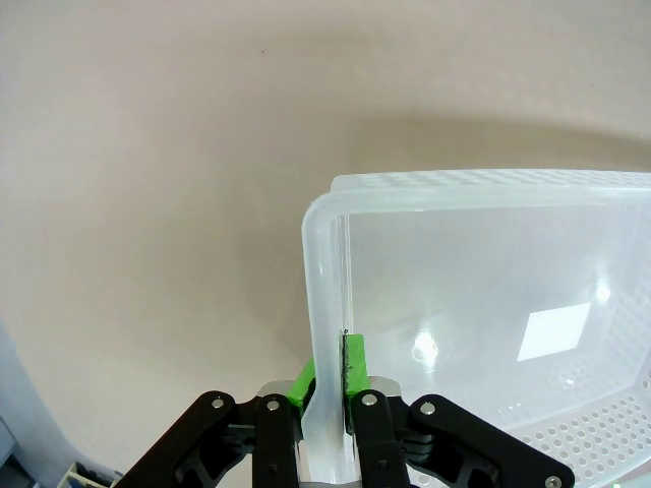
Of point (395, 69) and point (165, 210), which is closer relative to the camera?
point (395, 69)

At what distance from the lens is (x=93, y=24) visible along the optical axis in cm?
16.5

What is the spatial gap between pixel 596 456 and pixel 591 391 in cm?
5.4

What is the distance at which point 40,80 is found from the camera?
183mm

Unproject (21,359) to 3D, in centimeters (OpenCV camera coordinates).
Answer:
(-35.0, 12.7, 30.9)

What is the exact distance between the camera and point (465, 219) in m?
0.174

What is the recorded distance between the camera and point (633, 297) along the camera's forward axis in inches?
7.26

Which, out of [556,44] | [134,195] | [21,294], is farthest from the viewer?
[21,294]

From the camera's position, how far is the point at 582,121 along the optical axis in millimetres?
158

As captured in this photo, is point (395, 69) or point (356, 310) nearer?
point (395, 69)

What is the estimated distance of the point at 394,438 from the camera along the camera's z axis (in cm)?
8.5

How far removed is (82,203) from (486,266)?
0.850ft

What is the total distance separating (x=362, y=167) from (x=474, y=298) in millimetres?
95

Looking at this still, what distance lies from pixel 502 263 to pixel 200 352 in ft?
0.686

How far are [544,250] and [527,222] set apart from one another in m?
0.022

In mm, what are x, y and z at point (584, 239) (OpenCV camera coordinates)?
(146, -6, 172)

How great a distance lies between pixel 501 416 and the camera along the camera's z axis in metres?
0.222

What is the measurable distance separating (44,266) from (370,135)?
27.5cm

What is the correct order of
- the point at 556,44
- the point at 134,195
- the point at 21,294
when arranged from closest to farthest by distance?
the point at 556,44 < the point at 134,195 < the point at 21,294

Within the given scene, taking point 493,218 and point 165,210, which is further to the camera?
point 165,210

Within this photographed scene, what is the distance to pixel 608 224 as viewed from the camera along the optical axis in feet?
0.545

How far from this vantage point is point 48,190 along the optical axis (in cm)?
21.6

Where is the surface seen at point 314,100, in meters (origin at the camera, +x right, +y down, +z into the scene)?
(-0.005, -0.075, 0.175)
